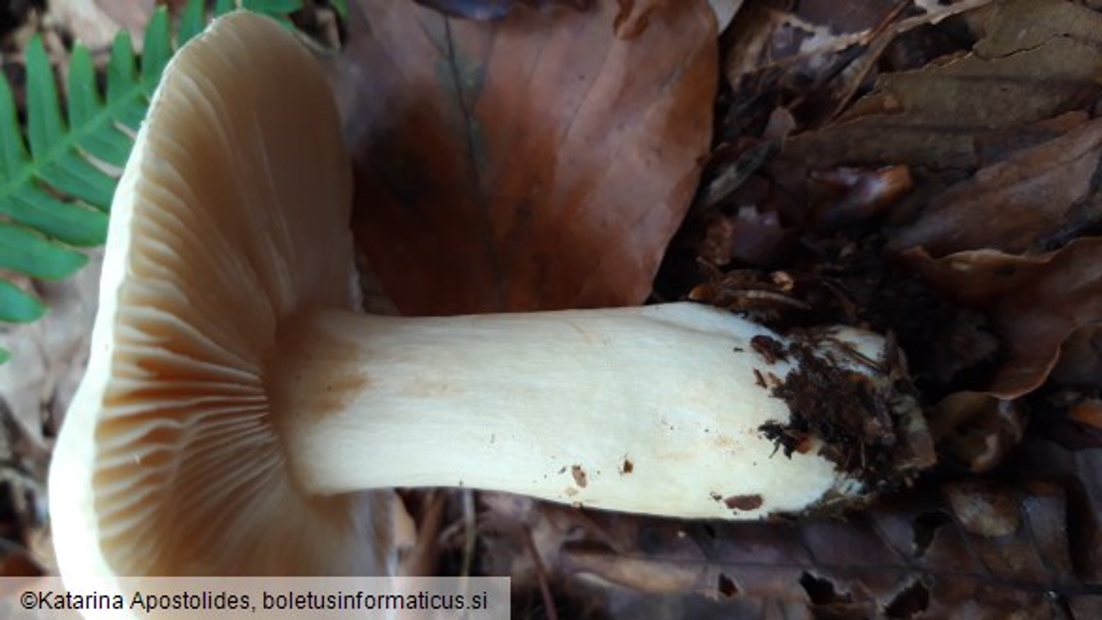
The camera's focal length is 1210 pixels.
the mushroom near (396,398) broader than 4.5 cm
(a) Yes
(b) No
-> (a) Yes
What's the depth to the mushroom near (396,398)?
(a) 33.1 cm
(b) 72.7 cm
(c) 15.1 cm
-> (c) 15.1 cm
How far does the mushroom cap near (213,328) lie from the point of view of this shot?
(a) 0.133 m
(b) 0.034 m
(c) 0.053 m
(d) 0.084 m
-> (a) 0.133 m
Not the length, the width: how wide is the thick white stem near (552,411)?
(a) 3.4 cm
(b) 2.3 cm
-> (b) 2.3 cm
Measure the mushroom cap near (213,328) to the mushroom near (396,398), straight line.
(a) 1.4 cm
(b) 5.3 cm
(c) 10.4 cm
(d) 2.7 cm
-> (d) 2.7 cm
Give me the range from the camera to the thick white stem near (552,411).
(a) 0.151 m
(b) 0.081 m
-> (a) 0.151 m
